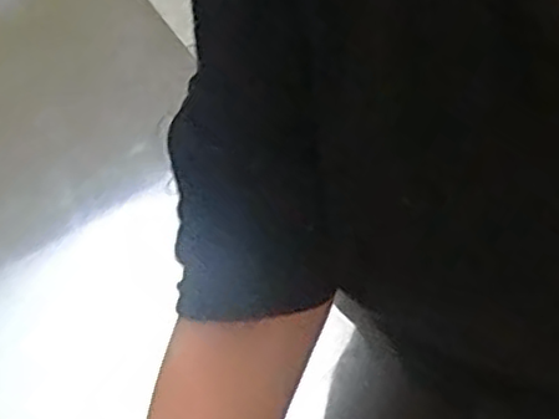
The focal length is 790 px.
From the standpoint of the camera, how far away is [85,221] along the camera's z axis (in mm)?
696

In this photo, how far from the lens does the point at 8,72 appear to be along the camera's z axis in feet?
2.474

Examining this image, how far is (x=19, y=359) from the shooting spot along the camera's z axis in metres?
0.669

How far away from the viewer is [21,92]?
2.398 ft

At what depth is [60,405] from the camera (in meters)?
0.689

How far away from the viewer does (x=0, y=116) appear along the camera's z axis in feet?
2.344

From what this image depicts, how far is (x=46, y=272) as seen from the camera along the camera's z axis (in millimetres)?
683
